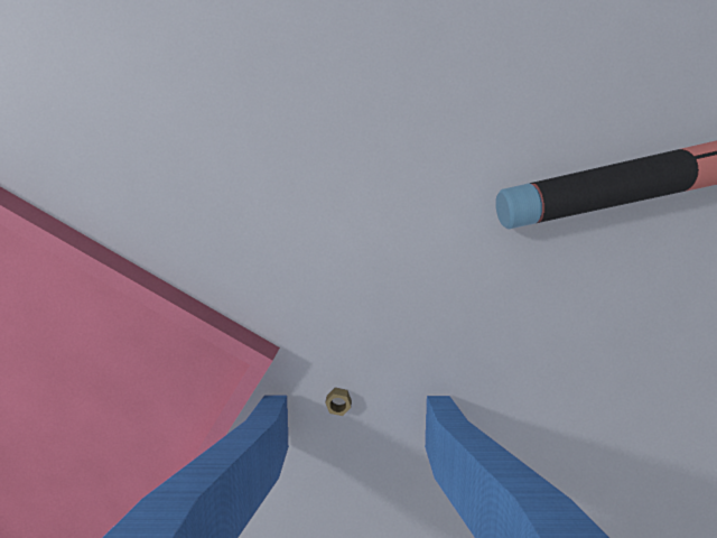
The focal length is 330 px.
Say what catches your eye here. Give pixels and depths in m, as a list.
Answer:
- nut (336, 407): 0.141 m
- marker (608, 186): 0.103 m

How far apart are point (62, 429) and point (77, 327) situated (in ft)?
0.17

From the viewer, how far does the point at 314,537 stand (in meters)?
0.16

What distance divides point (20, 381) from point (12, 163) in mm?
92

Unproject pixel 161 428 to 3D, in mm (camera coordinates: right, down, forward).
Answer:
(-87, 71, 146)

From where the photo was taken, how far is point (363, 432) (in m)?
0.15

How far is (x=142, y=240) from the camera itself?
0.13 m

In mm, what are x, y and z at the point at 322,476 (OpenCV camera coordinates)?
(-17, 96, 153)

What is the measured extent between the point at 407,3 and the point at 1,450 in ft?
0.82

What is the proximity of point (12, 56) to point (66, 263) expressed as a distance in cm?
7.3

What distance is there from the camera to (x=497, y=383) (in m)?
0.14

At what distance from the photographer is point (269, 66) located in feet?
0.36

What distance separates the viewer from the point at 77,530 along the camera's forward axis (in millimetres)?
163

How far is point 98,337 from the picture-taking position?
0.14 meters

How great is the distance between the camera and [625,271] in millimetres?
123
